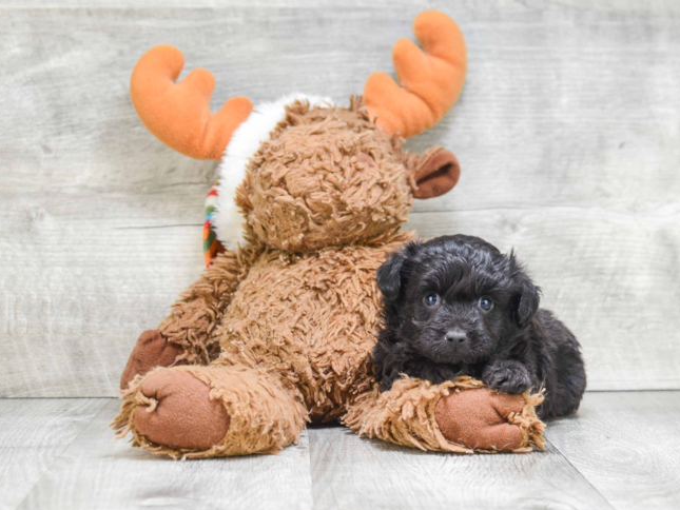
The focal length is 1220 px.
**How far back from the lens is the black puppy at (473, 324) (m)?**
About 0.914 m.

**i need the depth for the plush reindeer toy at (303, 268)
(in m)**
Depth: 1.001 m.

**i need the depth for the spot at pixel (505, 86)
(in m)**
It's roughly 1.129 m from the lens.

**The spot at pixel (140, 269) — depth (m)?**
Its depth is about 1.106 m.

